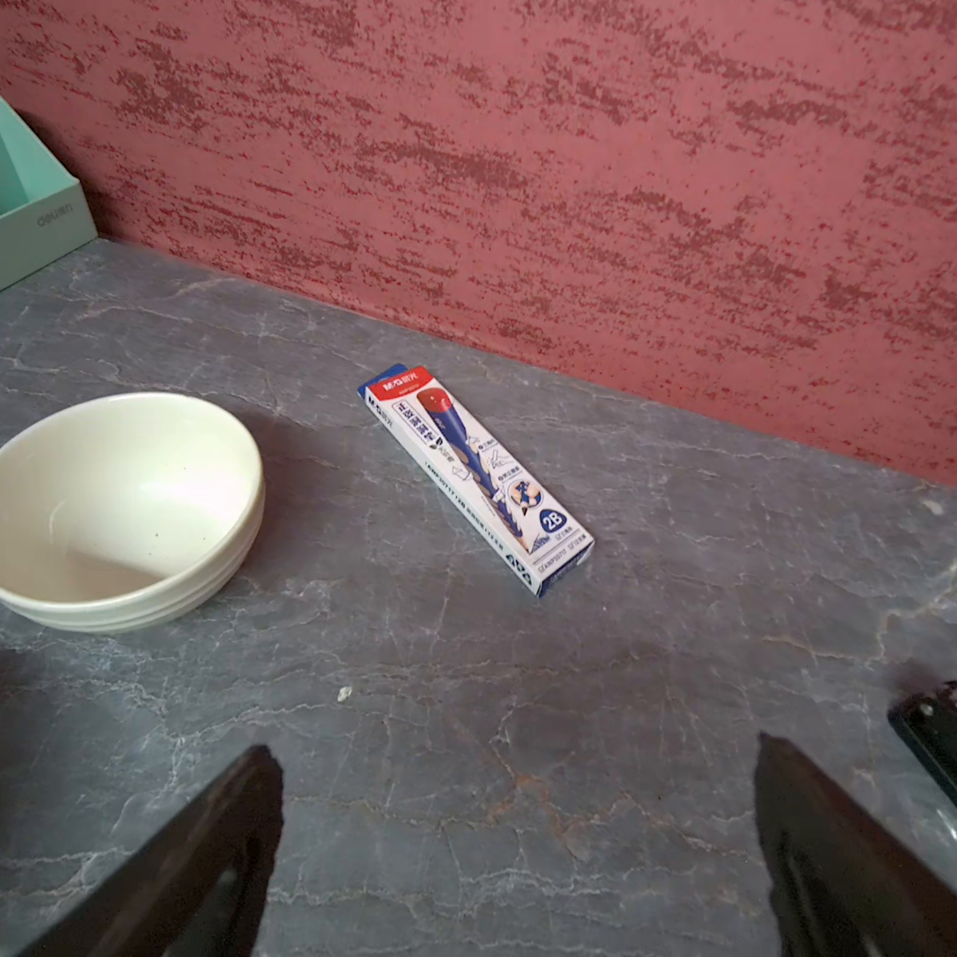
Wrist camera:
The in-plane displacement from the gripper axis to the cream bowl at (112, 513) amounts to 20.9 cm left and 5.6 cm down.
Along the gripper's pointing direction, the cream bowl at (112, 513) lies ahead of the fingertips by 17.6 cm.
